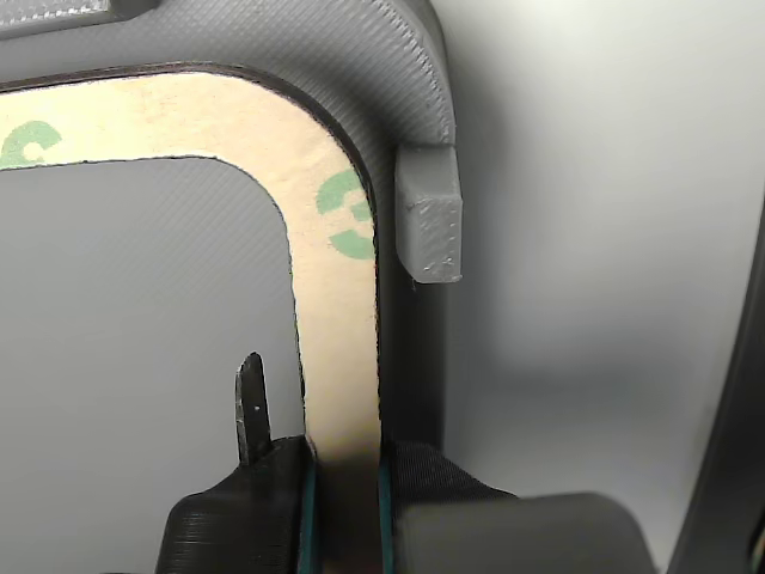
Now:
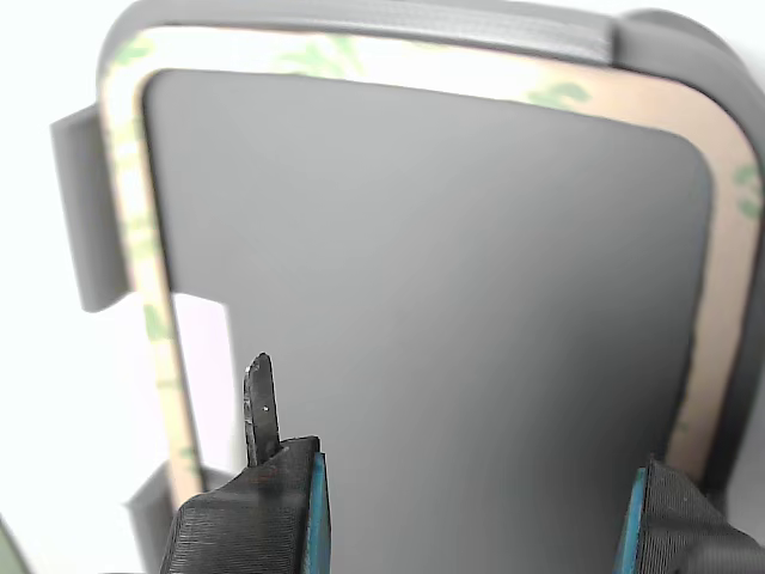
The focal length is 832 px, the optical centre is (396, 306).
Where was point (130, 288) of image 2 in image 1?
out of view
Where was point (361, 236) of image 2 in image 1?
out of view
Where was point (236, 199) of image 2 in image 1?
out of view
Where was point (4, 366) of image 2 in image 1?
out of view
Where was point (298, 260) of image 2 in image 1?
out of view
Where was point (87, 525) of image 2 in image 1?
out of view
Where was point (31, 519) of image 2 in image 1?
out of view
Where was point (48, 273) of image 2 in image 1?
out of view
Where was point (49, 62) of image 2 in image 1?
out of view
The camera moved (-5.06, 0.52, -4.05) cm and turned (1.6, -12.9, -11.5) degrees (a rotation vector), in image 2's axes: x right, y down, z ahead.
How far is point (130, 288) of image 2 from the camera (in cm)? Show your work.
In image 1: out of view, so can't triangulate
Depth ≈ 22.3 cm
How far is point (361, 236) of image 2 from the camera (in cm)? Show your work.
In image 1: out of view, so can't triangulate
Depth ≈ 19.3 cm
